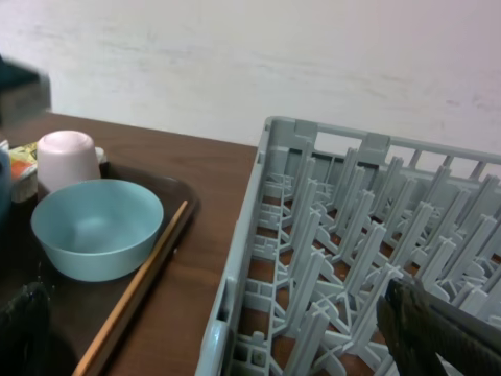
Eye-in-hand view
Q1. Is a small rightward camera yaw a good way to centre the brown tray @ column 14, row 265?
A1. no

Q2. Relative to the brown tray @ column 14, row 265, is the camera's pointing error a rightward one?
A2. yes

